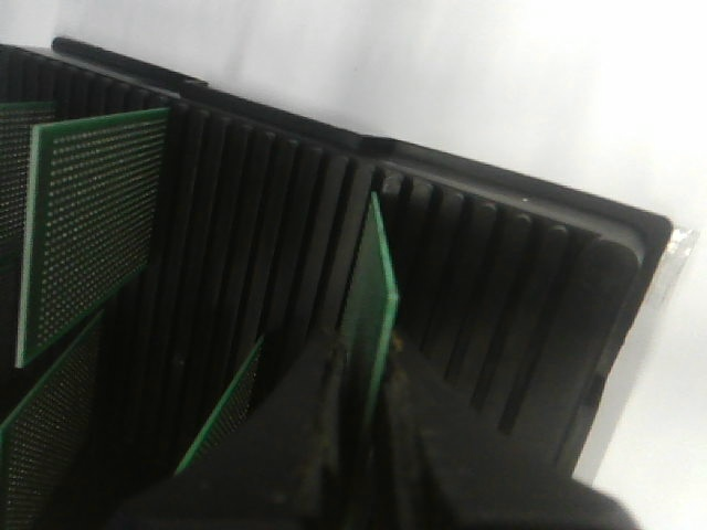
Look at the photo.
### What's the as-the-crow-flies distance from the rack at column 497, row 299 to the point at column 243, row 433? [m] No need to be exact.
Around 0.09 m.

### camera to the rack at column 497, row 299 distance pls
[m] No need to be exact.
Around 0.15 m.

### Can you tell how far the point at column 567, row 24 is from the camera? [m] No need to be exact.
Around 0.16 m.

### camera distance: the point at column 66, row 69 less than the point at column 243, row 433?
No.

### Give the depth of the point at column 536, row 215 relative to the camera. [m] No need to be exact.
Around 0.14 m.

### How far is the point at column 3, row 452 from me, looking through this camera? [m] No need to be exact.
Around 0.15 m.

### What's the depth of the point at column 264, row 309 in this frame? [m] No need to be exact.
Around 0.18 m.

